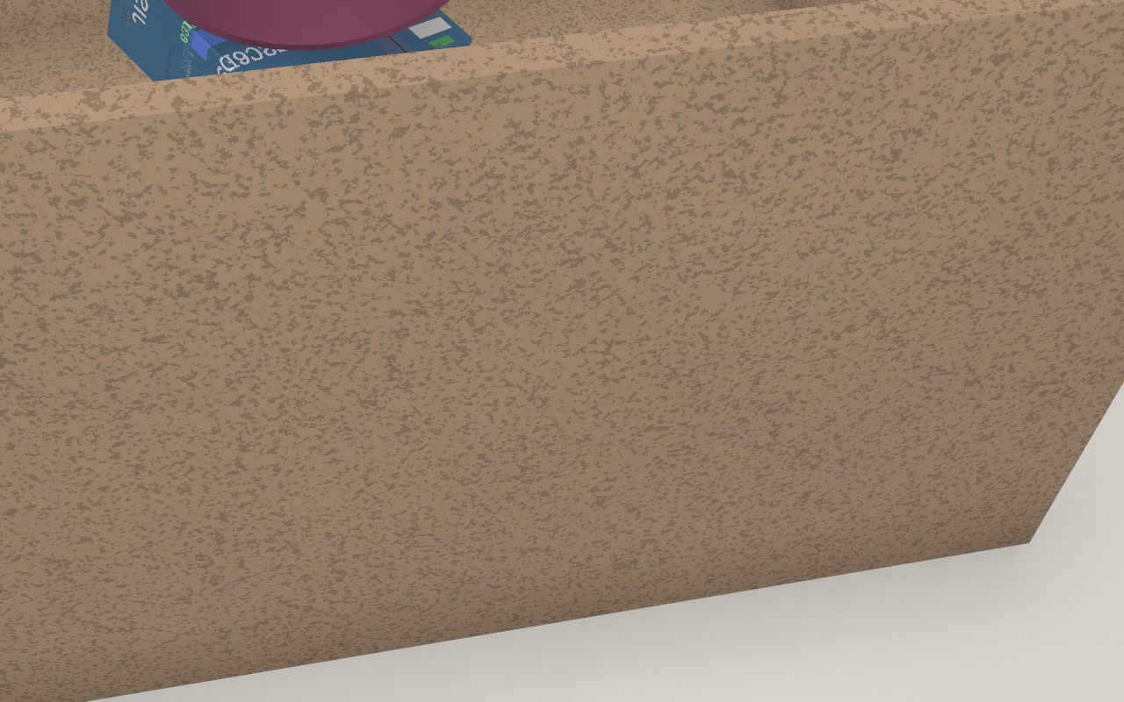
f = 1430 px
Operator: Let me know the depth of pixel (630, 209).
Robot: Roughly 282 mm
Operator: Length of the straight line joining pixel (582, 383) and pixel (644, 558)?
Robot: Roughly 94 mm
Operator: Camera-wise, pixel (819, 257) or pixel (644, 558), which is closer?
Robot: Pixel (819, 257)
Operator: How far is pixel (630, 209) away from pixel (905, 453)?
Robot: Roughly 140 mm
